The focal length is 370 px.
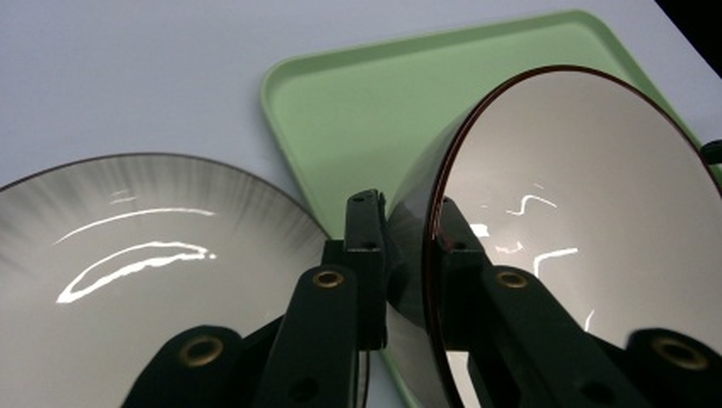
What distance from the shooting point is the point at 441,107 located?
0.927 ft

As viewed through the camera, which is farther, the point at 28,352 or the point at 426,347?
the point at 28,352

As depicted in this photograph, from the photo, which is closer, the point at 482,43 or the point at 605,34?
the point at 482,43

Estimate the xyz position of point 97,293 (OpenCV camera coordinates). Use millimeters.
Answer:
(-119, 40, 166)

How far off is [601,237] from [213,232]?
0.600 feet

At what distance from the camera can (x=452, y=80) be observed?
0.297 m

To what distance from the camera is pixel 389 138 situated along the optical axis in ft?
0.838

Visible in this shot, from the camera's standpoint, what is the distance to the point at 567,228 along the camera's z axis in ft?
0.534

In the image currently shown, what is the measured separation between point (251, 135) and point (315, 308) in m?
0.182

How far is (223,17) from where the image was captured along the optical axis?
0.252 m

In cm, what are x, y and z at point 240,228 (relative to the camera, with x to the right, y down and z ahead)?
(-6.3, 1.3, 19.3)

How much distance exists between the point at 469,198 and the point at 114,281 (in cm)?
16.5

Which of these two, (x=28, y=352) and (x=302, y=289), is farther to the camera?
(x=28, y=352)

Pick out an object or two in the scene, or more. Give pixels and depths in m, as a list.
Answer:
- bowl [579, 211]: 0.161 m
- plate [128, 281]: 0.172 m

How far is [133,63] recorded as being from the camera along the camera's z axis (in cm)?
21.8

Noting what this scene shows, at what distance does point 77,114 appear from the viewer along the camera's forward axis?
196 mm

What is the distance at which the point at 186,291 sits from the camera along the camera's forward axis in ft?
0.584

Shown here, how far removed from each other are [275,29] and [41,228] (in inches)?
7.36
